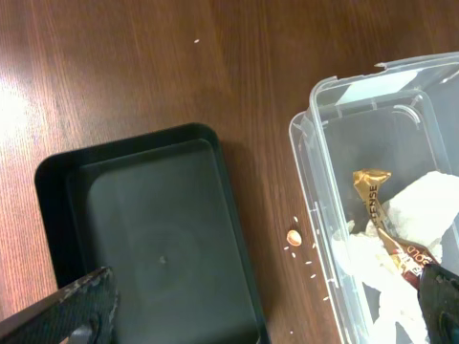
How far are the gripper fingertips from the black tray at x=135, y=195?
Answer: Close to 300 mm.
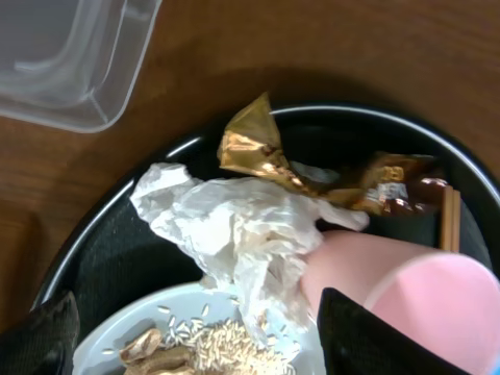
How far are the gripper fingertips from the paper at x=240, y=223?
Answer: Close to 79 mm.
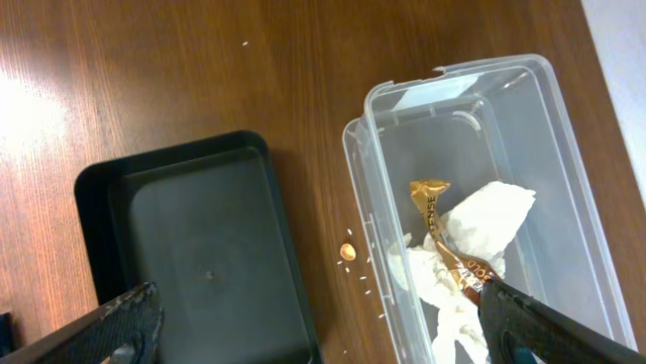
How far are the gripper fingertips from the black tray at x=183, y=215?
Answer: Close to 298 mm.
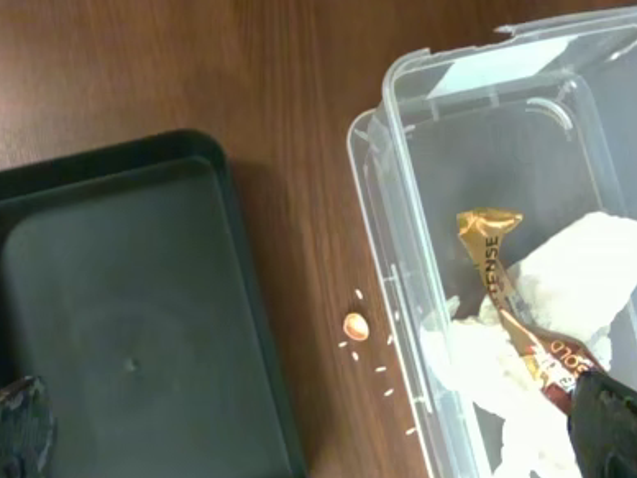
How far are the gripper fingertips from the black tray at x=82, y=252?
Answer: Close to 300 mm.
